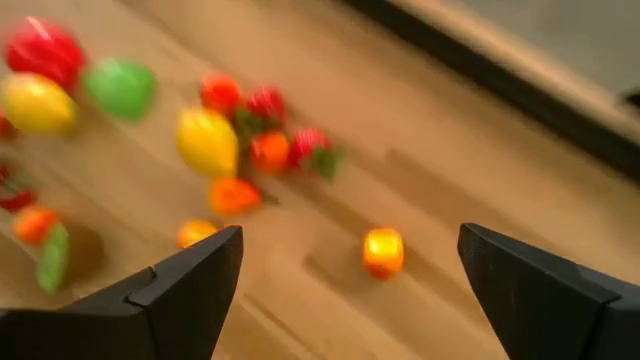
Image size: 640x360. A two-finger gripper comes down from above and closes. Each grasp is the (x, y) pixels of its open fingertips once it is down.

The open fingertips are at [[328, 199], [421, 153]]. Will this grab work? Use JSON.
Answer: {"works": false, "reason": "misses"}

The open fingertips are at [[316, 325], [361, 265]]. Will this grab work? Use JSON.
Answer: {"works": false, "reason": "finger_hits_object"}

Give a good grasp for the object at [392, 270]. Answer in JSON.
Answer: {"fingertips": [[350, 261], [417, 244]]}

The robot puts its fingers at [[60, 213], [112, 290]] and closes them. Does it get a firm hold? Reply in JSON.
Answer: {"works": true}

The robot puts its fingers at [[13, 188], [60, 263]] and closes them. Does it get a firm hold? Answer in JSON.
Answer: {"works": false, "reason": "finger_hits_object"}

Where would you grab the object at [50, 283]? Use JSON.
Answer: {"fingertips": [[76, 293], [94, 214]]}

